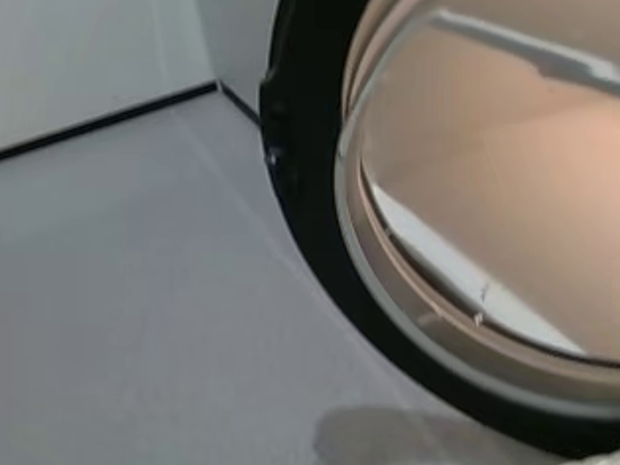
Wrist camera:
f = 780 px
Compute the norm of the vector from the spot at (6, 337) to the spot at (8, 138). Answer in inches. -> around 30.3 inches
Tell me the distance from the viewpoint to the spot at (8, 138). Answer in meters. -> around 1.757 meters
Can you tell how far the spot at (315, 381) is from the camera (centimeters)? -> around 95.9 centimeters
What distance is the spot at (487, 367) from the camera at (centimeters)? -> around 46.7 centimeters
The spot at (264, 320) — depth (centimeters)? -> around 107.8 centimeters
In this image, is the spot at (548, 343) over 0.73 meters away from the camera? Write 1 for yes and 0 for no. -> 0
